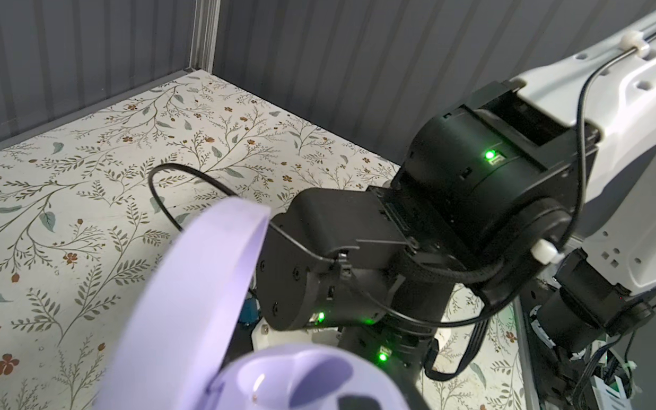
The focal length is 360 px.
<question>Depth ordering question: the spot at pixel <20, 41> in front of the spot at pixel <401, 265> relative to the camera?
A: No B: Yes</question>
<answer>A</answer>
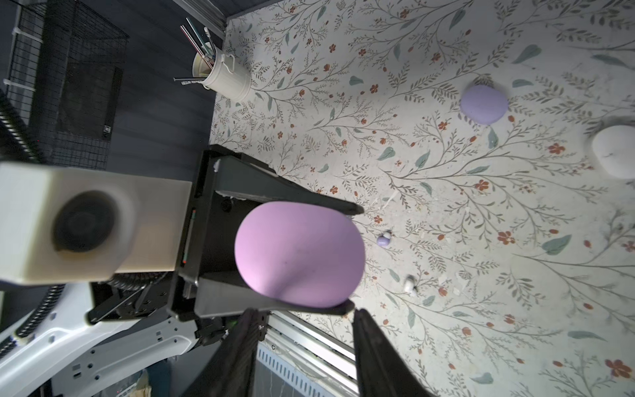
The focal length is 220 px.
<question>Depth ordering question: the spot at pixel <278, 90> in front of the spot at pixel <237, 341> relative to the camera?
A: No B: Yes</question>
<answer>A</answer>
